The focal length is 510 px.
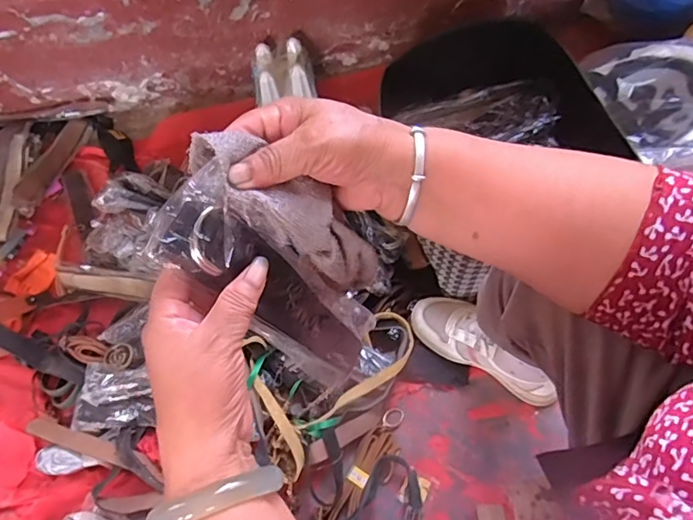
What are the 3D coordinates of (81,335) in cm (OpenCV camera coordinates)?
(-42.6, 12.2, 78.3)

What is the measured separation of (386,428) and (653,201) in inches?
22.27

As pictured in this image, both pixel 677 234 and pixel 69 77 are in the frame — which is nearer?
pixel 677 234

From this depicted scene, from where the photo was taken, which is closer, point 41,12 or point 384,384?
point 384,384

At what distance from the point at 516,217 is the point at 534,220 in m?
0.01

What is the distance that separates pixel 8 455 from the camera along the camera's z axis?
778 millimetres

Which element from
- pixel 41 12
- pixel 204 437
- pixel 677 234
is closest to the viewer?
pixel 204 437

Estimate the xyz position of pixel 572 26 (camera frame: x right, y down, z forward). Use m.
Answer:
(0.476, -0.494, 1.114)

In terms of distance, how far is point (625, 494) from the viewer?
9.72 inches

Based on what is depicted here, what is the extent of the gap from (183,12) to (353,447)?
0.82 metres

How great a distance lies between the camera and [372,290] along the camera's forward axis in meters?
0.85

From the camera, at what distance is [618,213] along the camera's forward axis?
0.31 metres

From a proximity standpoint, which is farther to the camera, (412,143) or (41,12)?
(41,12)

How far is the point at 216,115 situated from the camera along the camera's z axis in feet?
3.52

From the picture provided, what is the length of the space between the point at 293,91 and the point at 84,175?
1.552 ft

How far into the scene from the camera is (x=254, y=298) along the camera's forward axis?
0.30m

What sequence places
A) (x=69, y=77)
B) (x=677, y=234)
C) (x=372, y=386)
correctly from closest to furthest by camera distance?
(x=677, y=234) → (x=372, y=386) → (x=69, y=77)

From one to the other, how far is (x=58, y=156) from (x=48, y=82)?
0.15 m

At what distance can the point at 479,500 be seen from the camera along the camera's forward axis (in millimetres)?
745

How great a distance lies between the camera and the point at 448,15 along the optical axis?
1.06 m

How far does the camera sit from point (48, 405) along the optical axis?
813 millimetres

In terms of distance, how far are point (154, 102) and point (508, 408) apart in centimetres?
94.5

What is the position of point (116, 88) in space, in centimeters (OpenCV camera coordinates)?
(-49.5, -36.8, 105.6)
